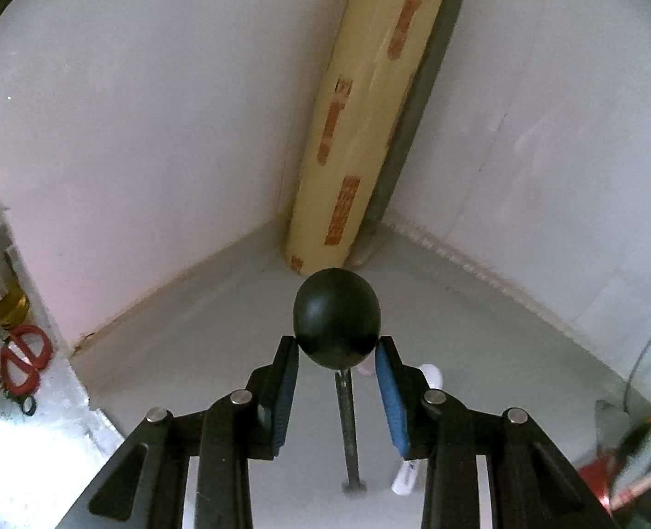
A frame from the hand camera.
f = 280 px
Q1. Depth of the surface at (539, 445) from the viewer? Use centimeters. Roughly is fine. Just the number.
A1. 4

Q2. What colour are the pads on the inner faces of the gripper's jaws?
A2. The pads are blue.

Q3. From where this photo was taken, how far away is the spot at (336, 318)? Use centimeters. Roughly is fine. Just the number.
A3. 10

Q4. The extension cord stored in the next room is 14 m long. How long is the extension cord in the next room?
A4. 14 m

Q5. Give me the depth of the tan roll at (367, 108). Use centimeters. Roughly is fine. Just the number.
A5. 24

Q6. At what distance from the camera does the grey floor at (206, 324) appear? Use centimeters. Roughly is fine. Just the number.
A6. 26

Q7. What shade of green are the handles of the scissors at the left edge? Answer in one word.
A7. Red

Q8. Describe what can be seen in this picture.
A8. A black gripper is positioned around a dark rounded object on a thin stem, with a tall tan roll standing in the corner of a pale-walled space behind it.

